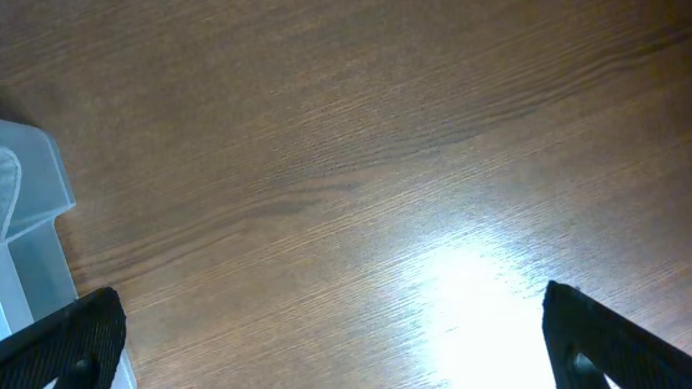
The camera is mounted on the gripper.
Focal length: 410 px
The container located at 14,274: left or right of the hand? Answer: left
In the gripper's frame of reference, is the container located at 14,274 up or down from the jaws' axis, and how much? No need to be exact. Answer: down: 0.07 metres
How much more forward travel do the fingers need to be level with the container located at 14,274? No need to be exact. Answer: 0.09 metres
